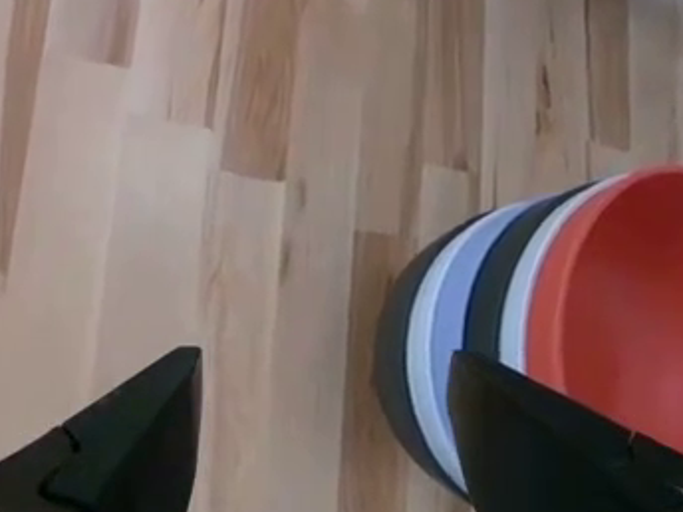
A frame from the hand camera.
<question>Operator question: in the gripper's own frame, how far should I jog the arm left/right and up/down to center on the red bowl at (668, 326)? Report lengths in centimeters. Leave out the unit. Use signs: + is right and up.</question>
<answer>[17.5, -7.4]</answer>
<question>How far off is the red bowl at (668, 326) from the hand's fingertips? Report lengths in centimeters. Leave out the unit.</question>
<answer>26.2</answer>
